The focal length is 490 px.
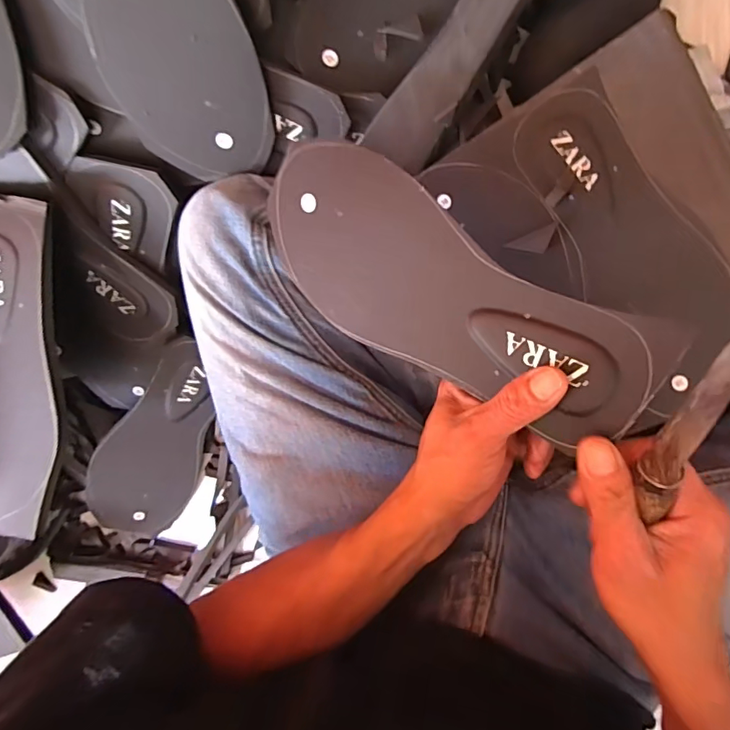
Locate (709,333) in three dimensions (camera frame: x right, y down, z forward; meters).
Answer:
(0.248, -0.023, 0.325)

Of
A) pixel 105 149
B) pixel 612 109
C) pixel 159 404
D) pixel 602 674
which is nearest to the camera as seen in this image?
pixel 612 109

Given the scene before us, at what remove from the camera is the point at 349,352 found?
396mm

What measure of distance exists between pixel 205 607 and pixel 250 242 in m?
0.24

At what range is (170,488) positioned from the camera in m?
0.56

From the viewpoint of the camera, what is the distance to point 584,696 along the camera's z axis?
346 millimetres

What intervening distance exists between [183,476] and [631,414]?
46.7 centimetres

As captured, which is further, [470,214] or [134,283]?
[134,283]

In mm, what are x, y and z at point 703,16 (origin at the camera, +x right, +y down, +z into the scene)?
(292, -299, 368)

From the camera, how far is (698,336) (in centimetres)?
32.9

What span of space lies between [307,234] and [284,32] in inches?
6.24

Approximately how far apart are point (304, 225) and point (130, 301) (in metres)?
0.21

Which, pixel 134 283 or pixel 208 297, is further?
pixel 134 283

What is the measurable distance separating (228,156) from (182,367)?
0.21 meters

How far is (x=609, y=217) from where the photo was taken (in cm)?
33.3

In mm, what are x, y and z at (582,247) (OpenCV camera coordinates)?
(165, -89, 345)

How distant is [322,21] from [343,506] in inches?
14.40

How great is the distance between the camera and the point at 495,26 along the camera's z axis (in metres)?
0.31

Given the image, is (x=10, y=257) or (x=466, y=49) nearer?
(x=466, y=49)

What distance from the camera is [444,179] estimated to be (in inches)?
14.54

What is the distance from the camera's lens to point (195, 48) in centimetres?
31.7

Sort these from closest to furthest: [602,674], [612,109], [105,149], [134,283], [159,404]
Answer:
1. [612,109]
2. [602,674]
3. [105,149]
4. [134,283]
5. [159,404]

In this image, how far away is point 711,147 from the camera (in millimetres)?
301
